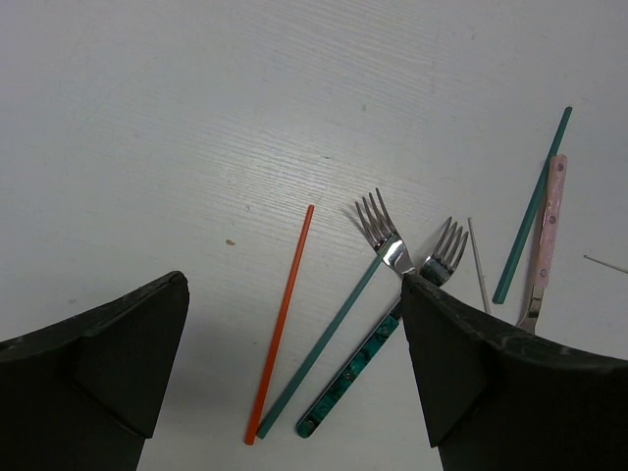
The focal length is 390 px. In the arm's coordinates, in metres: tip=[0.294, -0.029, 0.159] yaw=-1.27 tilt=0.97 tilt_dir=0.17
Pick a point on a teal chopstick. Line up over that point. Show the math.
Teal chopstick: at (542, 185)
Where the gripper would land: (264, 274)
Gap right in the picture ≈ 0.238 m
Gap up in the picture ≈ 0.078 m
Picture right, in the arm's axes = (cos(yaw), sin(yaw)) = (cos(-1.27), sin(-1.27)) = (0.296, -0.955)
Picture up, in the arm's axes = (-sin(yaw), cos(yaw)) = (0.955, 0.296)
Move = gap right × picture right + gap up × picture up = 0.238 × (0.296, -0.955) + 0.078 × (0.955, 0.296) = (0.145, -0.204) m
Target = tip + move = (0.294, -0.029) + (0.145, -0.204) = (0.439, -0.233) m
Length of the move = √(0.145² + (-0.204)²) = 0.250 m
Lined up before moving (within 0.02 m)? 0.250 ≥ 0.02, so no
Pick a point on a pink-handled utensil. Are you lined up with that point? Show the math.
Pink-handled utensil: at (559, 162)
Where the gripper would land: (264, 274)
Gap right in the picture ≈ 0.247 m
Gap up in the picture ≈ 0.096 m
Picture right, in the arm's axes = (cos(yaw), sin(yaw)) = (cos(-1.27), sin(-1.27)) = (0.296, -0.955)
Picture up, in the arm's axes = (-sin(yaw), cos(yaw)) = (0.955, 0.296)
Move = gap right × picture right + gap up × picture up = 0.247 × (0.296, -0.955) + 0.096 × (0.955, 0.296) = (0.165, -0.207) m
Target = tip + move = (0.294, -0.029) + (0.165, -0.207) = (0.459, -0.236) m
Length of the move = √(0.165² + (-0.207)²) = 0.265 m
Lined up (within 0.02 m)? 0.265 ≥ 0.02, so no
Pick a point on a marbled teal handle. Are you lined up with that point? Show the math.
Marbled teal handle: at (349, 372)
Where the gripper would land: (264, 274)
Gap right in the picture ≈ 0.066 m
Gap up in the picture ≈ -0.074 m
Picture right, in the arm's axes = (cos(yaw), sin(yaw)) = (cos(-1.27), sin(-1.27)) = (0.296, -0.955)
Picture up, in the arm's axes = (-sin(yaw), cos(yaw)) = (0.955, 0.296)
Move = gap right × picture right + gap up × picture up = 0.066 × (0.296, -0.955) + (-0.074) × (0.955, 0.296) = (-0.051, -0.085) m
Target = tip + move = (0.294, -0.029) + (-0.051, -0.085) = (0.243, -0.114) m
Length of the move = √((-0.051)² + (-0.085)²) = 0.099 m
Lined up (within 0.02 m)? 0.099 ≥ 0.02, so no
